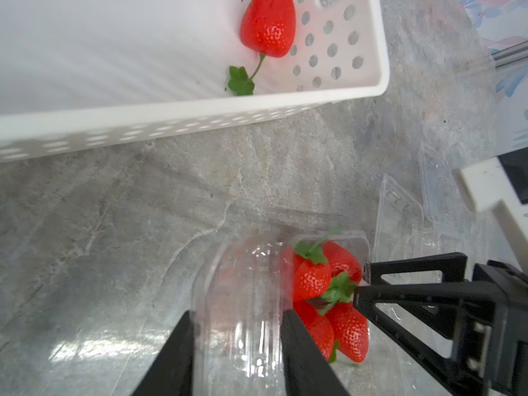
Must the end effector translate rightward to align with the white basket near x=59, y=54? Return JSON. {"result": false}
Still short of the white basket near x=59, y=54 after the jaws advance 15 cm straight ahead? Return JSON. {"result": false}
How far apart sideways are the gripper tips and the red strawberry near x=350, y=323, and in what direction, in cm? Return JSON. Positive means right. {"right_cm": 8.6}
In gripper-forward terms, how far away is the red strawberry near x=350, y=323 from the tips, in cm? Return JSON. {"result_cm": 6.2}
